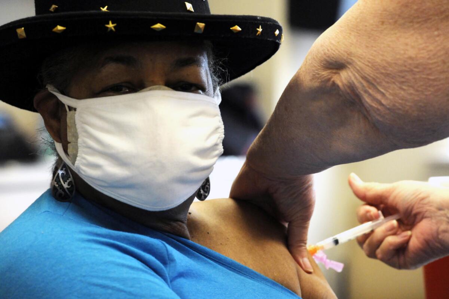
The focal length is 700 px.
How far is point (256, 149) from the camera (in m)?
0.81
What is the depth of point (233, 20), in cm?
66.7
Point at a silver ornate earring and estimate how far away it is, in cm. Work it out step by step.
Position in the image: (63, 184)
Edge pixels: (63, 162), (63, 201)
Size in pixels = 201 - 162 = 39 px
Physical size ~ 3.8 cm
Depth = focal length * physical size / size in pixels = 700 * 3.8 / 39 = 68.2 cm
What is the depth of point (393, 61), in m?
0.59
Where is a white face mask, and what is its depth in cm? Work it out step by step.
Position in the image: (143, 144)
Edge pixels: (54, 143), (222, 146)
Size in pixels = sqrt((222 - 54)**2 + (146 - 143)**2) = 168 px
Physical size ~ 15.6 cm
Depth = focal length * physical size / size in pixels = 700 * 15.6 / 168 = 65.0 cm
